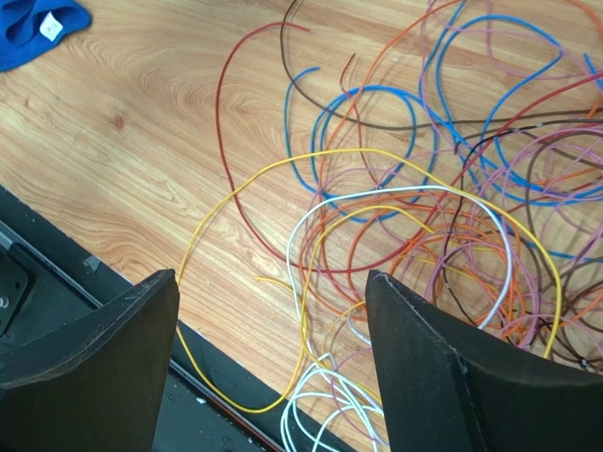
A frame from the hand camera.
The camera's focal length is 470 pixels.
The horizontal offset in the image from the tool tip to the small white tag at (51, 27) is 9 inches left.
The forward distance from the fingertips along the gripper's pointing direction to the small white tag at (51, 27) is 15 inches.
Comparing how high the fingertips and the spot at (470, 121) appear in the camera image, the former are lower.
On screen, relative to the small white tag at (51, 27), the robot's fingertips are lower.
